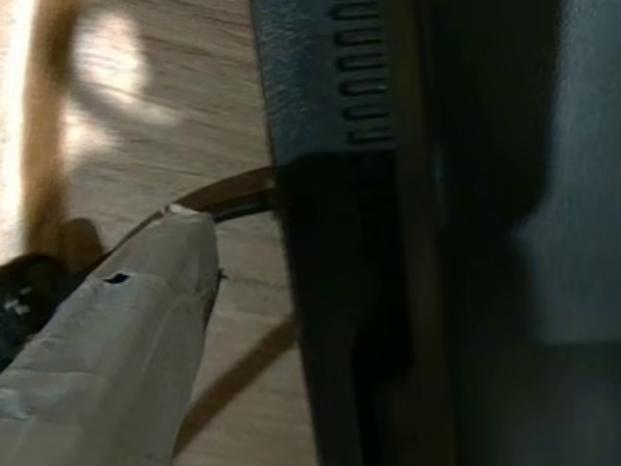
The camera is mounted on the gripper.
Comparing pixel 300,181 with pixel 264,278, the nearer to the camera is pixel 300,181.
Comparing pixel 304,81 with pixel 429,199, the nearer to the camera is pixel 429,199.
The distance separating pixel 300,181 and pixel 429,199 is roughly 34 millimeters.
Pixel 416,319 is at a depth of 147 millimeters.
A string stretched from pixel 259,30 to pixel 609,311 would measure 75 millimeters.
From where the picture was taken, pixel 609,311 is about 140 millimeters away.
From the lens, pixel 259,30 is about 154 millimeters away.
